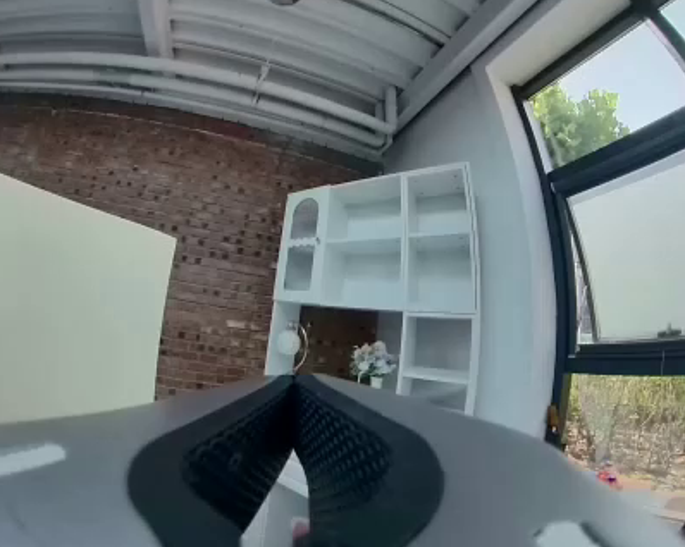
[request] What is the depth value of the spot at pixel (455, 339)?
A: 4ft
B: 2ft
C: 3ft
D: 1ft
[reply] A: 4ft
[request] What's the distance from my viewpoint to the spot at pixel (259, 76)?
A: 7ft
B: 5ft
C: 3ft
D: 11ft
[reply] B: 5ft
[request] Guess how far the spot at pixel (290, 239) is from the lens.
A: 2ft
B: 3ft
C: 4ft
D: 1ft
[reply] C: 4ft
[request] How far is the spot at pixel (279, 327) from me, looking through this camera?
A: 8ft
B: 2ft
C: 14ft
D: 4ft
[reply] D: 4ft
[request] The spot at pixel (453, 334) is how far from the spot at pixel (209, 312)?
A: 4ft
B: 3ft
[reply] A: 4ft
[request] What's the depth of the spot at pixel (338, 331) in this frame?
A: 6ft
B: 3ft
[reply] A: 6ft
